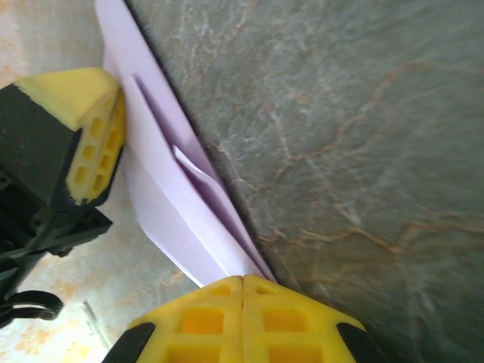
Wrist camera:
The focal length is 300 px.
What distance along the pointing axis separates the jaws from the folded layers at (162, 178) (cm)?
5.1

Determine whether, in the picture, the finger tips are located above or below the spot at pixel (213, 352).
above

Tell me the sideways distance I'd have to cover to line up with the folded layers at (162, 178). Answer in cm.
left by 3.7

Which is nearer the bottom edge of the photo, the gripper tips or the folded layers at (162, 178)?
the gripper tips

